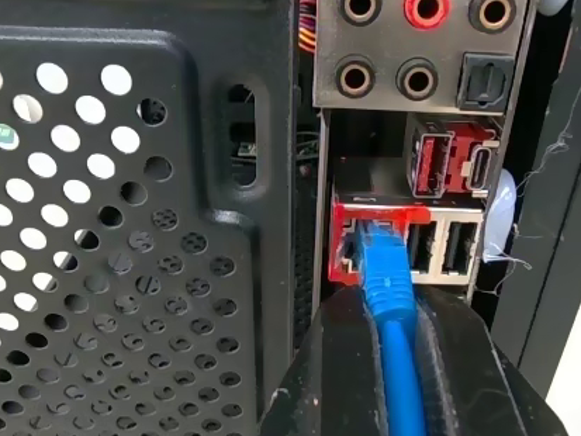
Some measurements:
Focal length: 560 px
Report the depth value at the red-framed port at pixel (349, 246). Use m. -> 0.123
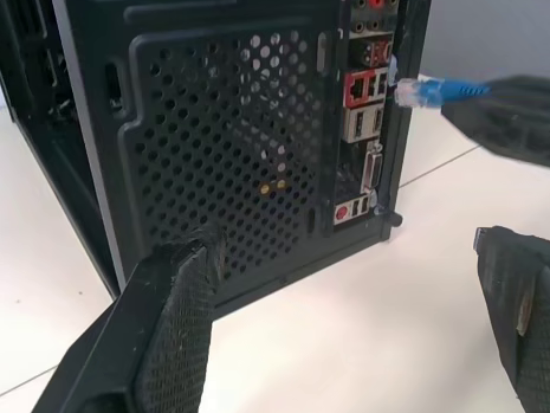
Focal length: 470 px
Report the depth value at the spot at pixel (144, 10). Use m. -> 0.170
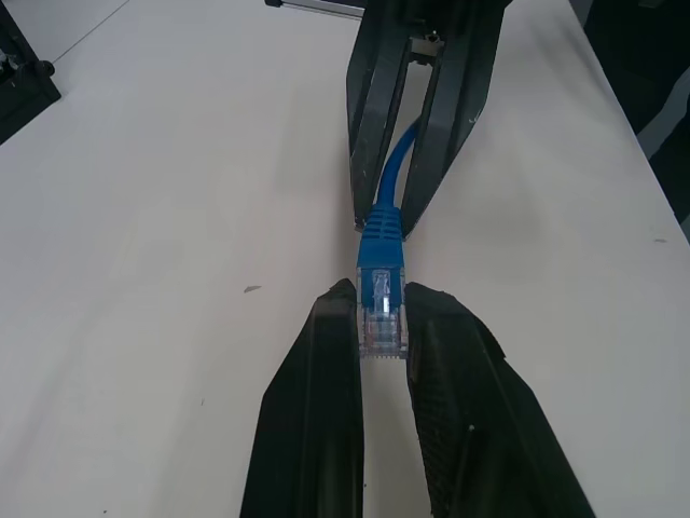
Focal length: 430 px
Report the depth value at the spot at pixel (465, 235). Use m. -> 0.168
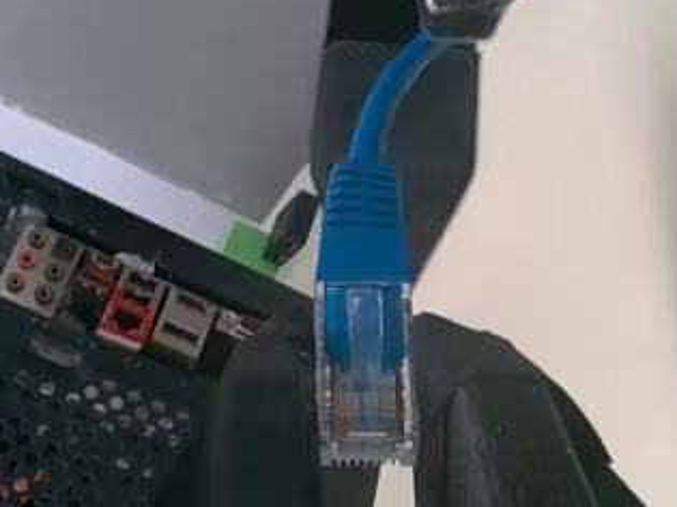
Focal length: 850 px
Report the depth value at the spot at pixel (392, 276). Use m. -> 0.086
